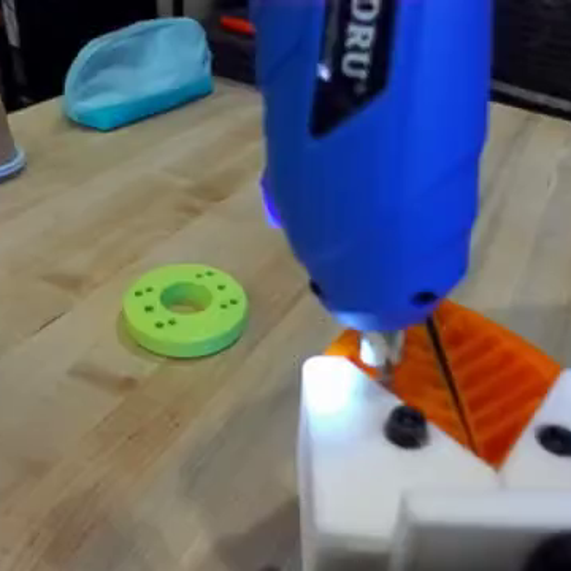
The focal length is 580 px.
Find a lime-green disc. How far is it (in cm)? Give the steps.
Pixel: (183, 302)
Edge pixels: (124, 310), (246, 310)
Span in pixels = 246 − 124 = 122 px
Real span ≈ 8.5 cm
Distance = focal length × real span ÷ span in pixels = 580 × 8.5 ÷ 122 = 40.4 cm
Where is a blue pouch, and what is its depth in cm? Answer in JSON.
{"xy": [141, 68], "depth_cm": 69.5}
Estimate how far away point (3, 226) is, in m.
0.502
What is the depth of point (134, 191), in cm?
56.9
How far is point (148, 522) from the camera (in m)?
0.300
